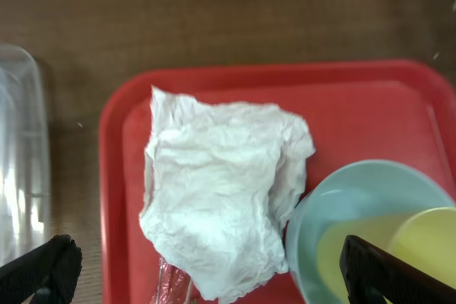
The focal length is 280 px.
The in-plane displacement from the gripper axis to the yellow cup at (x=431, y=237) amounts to 12.4 centimetres right and 3.7 centimetres down.
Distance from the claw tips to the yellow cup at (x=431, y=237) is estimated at 13.7 centimetres.
